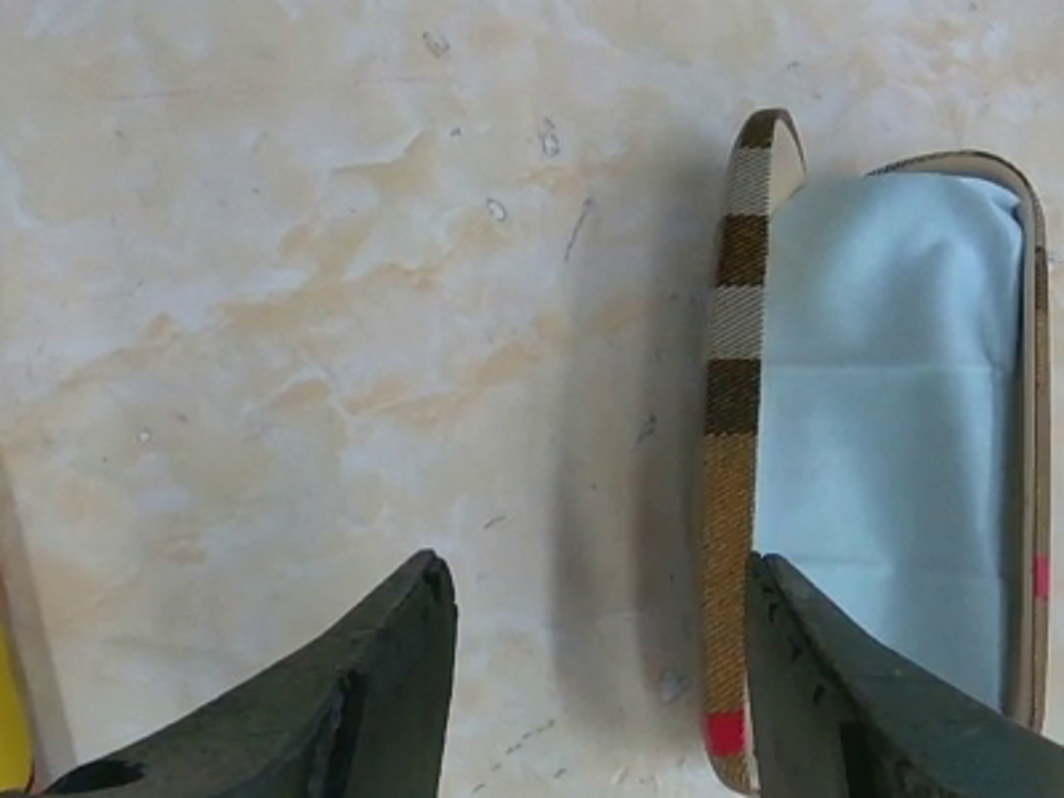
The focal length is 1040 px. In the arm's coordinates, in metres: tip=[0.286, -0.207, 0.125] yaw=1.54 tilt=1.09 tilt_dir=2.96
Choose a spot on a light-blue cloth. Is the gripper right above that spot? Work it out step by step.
Light-blue cloth: pixel (895, 272)
Going straight down, the gripper lands at: (480, 615)
Gap right in the picture ~ 0.096 m
Gap up in the picture ~ 0.083 m
Picture right, in the arm's axes = (cos(yaw), sin(yaw)) = (cos(1.54), sin(1.54)) = (0.031, 1.000)
Picture up, in the arm's axes = (-sin(yaw), cos(yaw)) = (-1.000, 0.031)
Move = gap right * picture right + gap up * picture up = 0.096 * (0.031, 1.000) + 0.083 * (-1.000, 0.031) = (-0.080, 0.099) m
Goal = tip + move = (0.286, -0.207) + (-0.080, 0.099) = (0.206, -0.108) m
Length of the move = sqrt((-0.080)**2 + 0.099**2) = 0.127 m
Lined up (within 0.02 m)? 0.127 >= 0.02, so no
